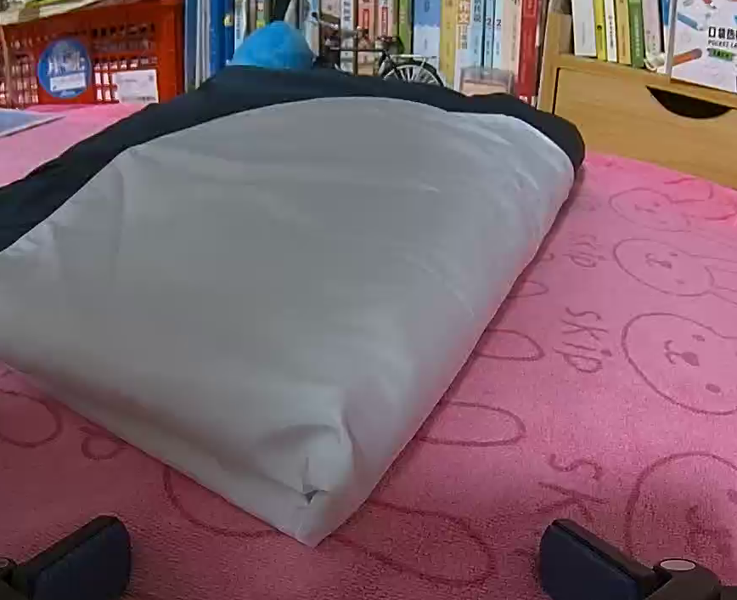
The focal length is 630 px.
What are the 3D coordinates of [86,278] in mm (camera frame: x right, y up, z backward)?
(-99, 9, -209)

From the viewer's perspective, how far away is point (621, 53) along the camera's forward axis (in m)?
0.541

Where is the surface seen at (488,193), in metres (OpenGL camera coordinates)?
(0.052, 0.047, -0.272)

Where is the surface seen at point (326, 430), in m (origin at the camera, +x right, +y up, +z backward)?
(-0.010, -0.030, -0.144)

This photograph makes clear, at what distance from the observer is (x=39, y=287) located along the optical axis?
0.206 meters

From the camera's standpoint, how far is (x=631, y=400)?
0.694 ft

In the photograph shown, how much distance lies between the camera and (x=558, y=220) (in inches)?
14.63

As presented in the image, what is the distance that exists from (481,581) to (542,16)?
49.2 cm

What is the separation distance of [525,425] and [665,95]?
407 mm

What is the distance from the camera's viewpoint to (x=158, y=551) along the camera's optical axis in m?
0.144

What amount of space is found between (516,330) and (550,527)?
0.126 metres

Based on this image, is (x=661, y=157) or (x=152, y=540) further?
(x=661, y=157)

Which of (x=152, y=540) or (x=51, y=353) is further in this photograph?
(x=51, y=353)

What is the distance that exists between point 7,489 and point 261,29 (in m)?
0.520

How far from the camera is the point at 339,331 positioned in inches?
6.86

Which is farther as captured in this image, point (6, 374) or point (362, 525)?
point (6, 374)

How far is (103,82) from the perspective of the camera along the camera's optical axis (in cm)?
66.4

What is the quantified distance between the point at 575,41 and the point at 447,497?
1.729 ft

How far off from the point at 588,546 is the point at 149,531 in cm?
10.7

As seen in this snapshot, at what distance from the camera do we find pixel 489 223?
254 mm

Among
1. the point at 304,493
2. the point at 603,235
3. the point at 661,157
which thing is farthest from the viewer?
the point at 661,157

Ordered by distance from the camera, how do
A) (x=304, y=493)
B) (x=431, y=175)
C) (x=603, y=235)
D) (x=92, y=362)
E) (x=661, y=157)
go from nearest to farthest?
(x=304, y=493) < (x=92, y=362) < (x=431, y=175) < (x=603, y=235) < (x=661, y=157)

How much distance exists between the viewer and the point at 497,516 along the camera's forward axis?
0.162 m
